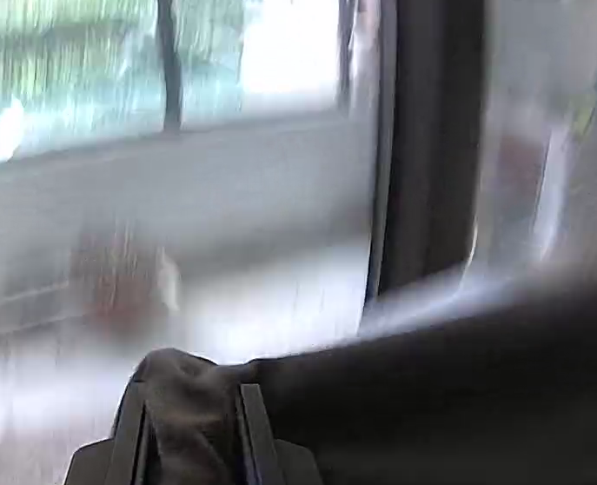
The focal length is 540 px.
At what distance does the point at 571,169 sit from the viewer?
0.395 m

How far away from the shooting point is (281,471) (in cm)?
8.3

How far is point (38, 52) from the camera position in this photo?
1.429 meters

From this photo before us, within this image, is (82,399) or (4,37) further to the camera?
(4,37)

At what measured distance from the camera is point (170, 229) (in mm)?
1694

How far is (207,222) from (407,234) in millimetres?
1342

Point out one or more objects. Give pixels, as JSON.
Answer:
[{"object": "dark grey garment", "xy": [586, 430]}]

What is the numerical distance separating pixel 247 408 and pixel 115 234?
5.313 ft

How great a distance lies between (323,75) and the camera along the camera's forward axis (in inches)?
77.34

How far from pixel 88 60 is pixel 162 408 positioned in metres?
1.664

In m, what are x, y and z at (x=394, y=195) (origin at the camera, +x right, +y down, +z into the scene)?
(0.081, -0.039, 0.443)

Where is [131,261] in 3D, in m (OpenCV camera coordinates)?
(-0.527, 0.058, 1.636)

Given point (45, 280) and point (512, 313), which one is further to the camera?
point (45, 280)

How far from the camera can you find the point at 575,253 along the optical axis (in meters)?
0.420

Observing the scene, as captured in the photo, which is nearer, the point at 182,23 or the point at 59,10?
the point at 59,10

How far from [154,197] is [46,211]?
34.4 centimetres

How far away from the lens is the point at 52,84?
4.882 feet

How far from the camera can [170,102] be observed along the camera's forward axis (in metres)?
1.711
